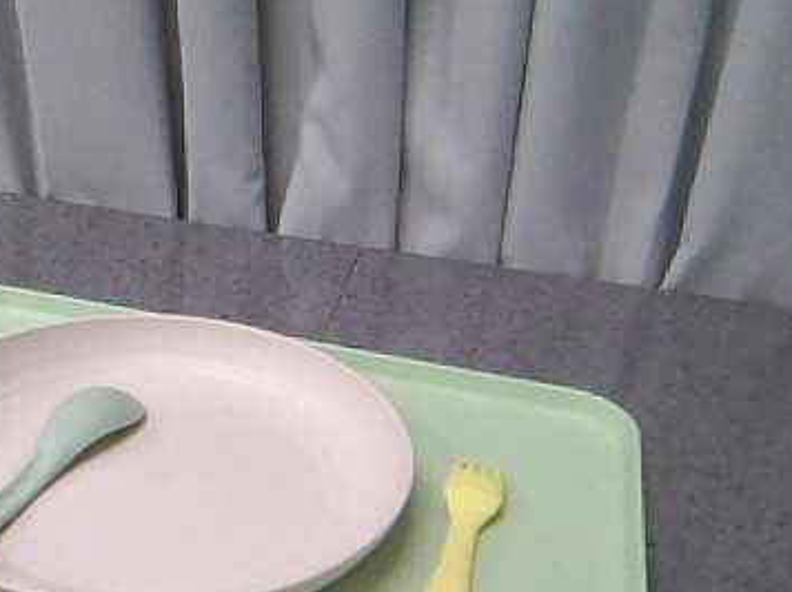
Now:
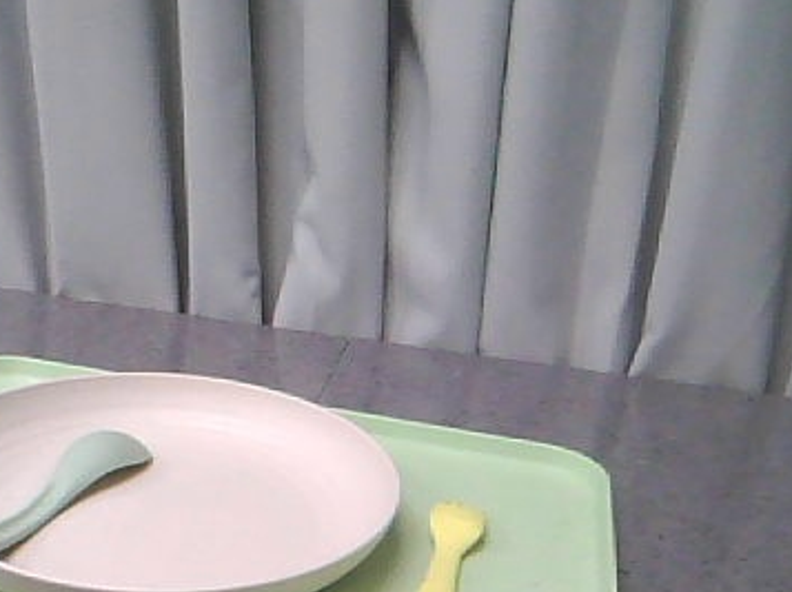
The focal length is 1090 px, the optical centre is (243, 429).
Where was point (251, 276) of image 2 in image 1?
[255, 178]
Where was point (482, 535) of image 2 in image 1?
[501, 506]
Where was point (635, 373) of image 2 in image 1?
[669, 287]
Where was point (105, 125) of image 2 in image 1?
[92, 11]
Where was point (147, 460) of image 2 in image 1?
[141, 418]
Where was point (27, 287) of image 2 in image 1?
[13, 188]
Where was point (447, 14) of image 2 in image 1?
out of view
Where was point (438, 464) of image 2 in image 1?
[453, 410]
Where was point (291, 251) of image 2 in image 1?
[298, 151]
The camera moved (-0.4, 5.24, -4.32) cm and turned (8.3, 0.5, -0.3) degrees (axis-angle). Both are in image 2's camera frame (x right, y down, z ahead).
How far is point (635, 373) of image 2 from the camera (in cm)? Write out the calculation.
Same point in image 1: (669, 287)
Lens distortion: small
With the camera's turn undone = (669, 287) rotated by (-8.3, -0.5, 0.3) degrees = (655, 448)
Disparity in y = 448 - 373 = 75 px
Pixels from centre = 448 - 429 = 19 px
Depth = (focal length * move down - pixels from centre * move ahead) / disparity = (1090 * 5.24 - 19 * (-4.32)) / 75 = (5711.6 - (-82.08)) / 75 = 5793.68 / 75 = 77.2 cm
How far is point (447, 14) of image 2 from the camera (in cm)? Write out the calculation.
Same point in image 1: out of view, so can't triangulate
Depth by eye ≈ 70.2 cm
